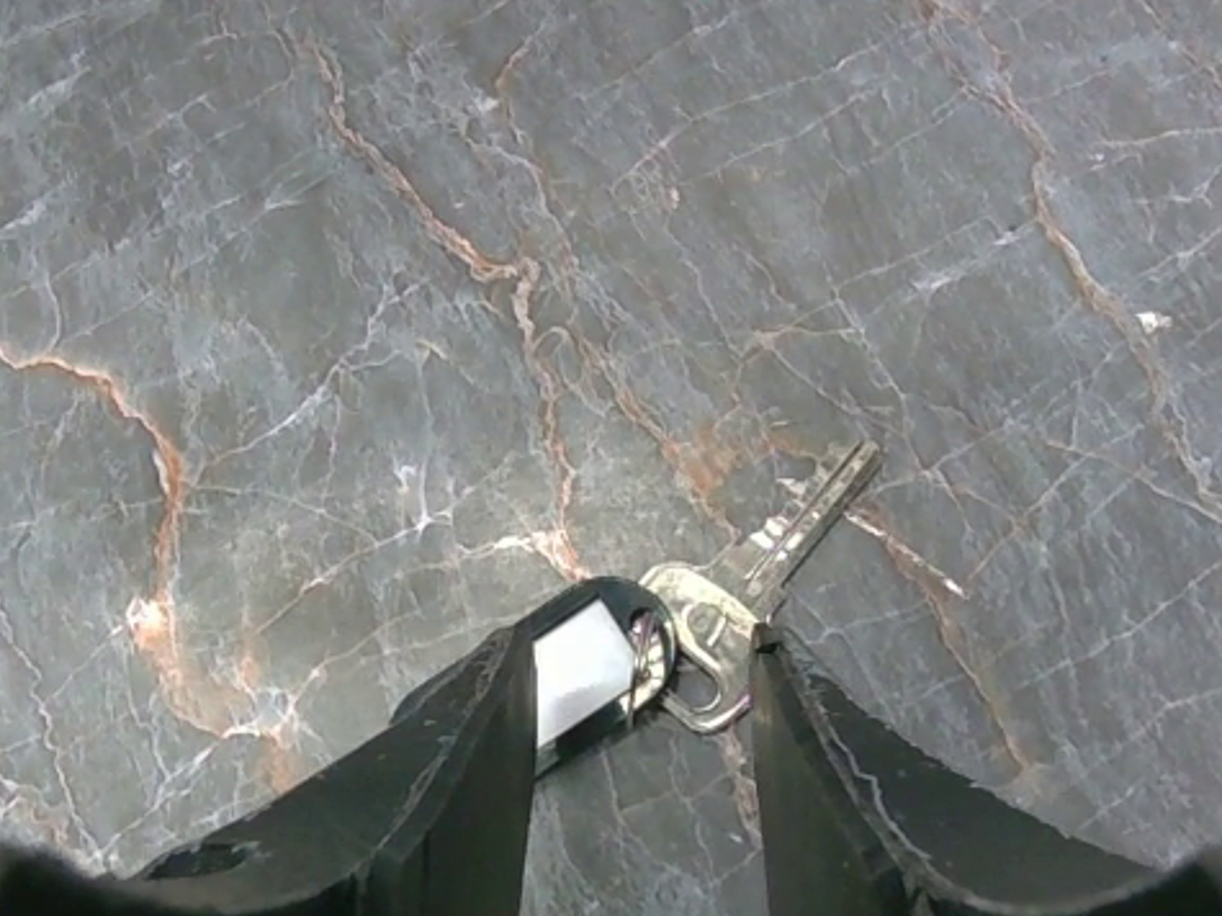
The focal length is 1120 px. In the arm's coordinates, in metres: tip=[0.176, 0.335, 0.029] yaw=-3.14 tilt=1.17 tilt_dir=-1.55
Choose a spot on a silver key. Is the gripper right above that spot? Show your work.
Silver key: at (724, 603)
Spot straight below the gripper: (645, 668)
Gap right in the picture: about 0.012 m
Gap up in the picture: about 0.010 m
Picture right, in the arm's axes = (cos(yaw), sin(yaw)) = (cos(-3.14), sin(-3.14)) = (-1.000, -0.002)
Picture up, in the arm's axes = (-sin(yaw), cos(yaw)) = (0.002, -1.000)
Move = gap right * picture right + gap up * picture up = 0.012 * (-1.000, -0.002) + 0.010 * (0.002, -1.000) = (-0.012, -0.010) m
Target = tip + move = (0.176, 0.335) + (-0.012, -0.010) = (0.164, 0.325) m
Length of the move = sqrt((-0.012)^2 + (-0.010)^2) = 0.016 m
Lined up (within 0.02 m)? 0.016 < 0.02, so yes
